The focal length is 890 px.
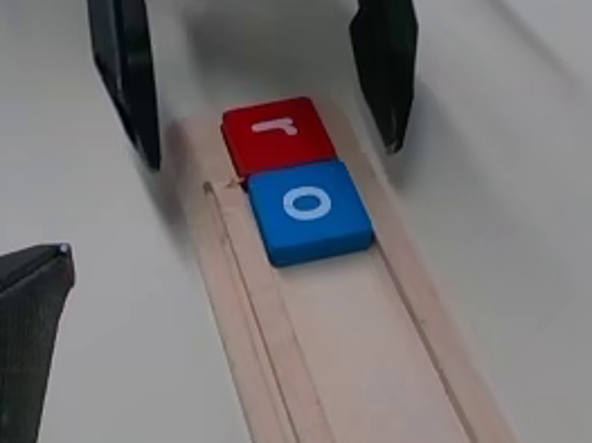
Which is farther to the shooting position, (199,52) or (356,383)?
(199,52)

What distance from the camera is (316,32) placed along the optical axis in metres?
0.322

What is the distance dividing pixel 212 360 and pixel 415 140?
0.103 metres

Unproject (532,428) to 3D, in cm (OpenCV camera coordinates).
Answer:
(5.9, 5.2, 22.4)

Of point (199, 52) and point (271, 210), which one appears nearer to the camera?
point (271, 210)

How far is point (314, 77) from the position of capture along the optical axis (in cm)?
30.5

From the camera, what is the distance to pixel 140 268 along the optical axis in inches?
9.83

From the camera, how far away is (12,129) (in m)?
0.287

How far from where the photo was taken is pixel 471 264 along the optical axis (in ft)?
0.839

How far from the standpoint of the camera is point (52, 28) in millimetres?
322

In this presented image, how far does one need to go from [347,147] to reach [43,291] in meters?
0.197

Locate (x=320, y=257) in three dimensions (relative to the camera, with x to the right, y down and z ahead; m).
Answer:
(0.007, 0.010, 0.250)

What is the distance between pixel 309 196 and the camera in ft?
0.841

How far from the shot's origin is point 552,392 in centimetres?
23.0

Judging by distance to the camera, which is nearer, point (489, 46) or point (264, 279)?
point (264, 279)

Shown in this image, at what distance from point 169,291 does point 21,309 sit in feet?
0.520

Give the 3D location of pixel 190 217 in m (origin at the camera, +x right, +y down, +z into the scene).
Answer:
(-0.030, -0.001, 0.258)

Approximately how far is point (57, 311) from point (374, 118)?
0.196 metres

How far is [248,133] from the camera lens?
0.896 feet

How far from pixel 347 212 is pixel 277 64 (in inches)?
3.14

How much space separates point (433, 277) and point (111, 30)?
4.57 inches
